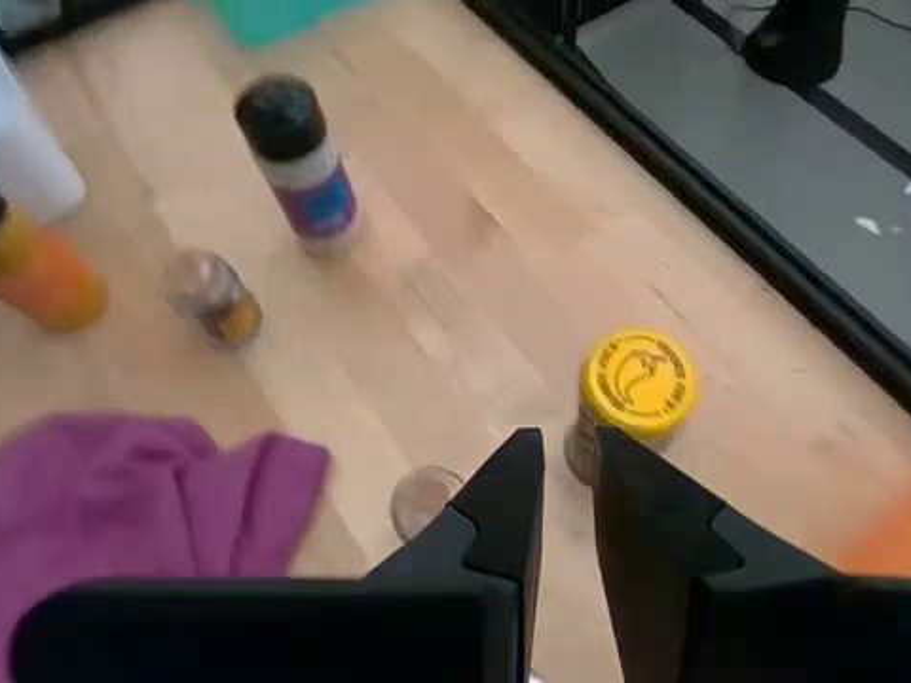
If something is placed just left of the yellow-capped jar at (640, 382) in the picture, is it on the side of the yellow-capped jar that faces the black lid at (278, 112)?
yes

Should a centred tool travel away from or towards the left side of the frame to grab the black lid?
towards

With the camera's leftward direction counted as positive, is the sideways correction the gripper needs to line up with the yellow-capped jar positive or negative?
negative

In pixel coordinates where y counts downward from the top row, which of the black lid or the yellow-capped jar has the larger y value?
the yellow-capped jar

